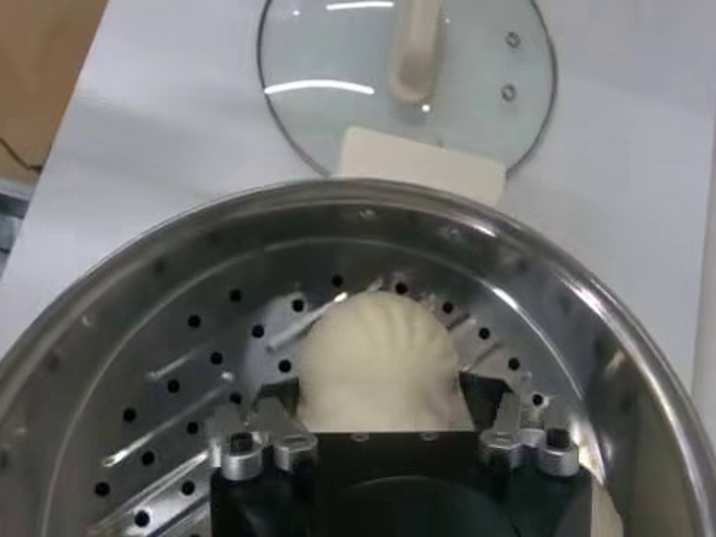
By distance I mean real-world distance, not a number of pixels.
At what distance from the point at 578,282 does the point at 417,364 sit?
7.9 centimetres

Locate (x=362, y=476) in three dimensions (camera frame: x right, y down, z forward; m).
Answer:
(0.001, 0.064, 0.146)

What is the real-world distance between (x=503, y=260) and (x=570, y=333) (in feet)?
0.159

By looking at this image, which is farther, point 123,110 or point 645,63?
point 645,63

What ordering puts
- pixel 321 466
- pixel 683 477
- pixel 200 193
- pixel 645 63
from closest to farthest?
pixel 321 466
pixel 683 477
pixel 200 193
pixel 645 63

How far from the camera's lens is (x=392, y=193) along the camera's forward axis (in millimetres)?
199

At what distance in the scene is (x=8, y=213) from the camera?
943 mm

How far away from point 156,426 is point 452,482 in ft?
0.535

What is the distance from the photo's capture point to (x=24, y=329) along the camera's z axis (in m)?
0.385

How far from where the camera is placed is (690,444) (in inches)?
7.73

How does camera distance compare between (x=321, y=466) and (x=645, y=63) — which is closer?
(x=321, y=466)

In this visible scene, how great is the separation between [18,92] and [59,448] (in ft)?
4.191

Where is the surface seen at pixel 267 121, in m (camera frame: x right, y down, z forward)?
(-0.082, -0.133, 0.440)

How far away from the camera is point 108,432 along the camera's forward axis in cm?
23.4

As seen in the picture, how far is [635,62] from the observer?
48.0 cm

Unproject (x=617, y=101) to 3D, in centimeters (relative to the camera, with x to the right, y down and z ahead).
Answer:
(25.5, -16.4, 46.9)

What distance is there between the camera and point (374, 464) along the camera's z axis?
14.9cm

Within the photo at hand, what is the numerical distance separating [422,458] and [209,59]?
0.424 meters

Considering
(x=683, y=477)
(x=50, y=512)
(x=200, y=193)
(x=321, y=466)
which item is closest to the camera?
(x=321, y=466)

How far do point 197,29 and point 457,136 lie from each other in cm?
26.4

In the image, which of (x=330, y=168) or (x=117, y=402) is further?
(x=330, y=168)

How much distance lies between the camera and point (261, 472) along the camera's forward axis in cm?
14.5

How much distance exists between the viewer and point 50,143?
115.2 cm
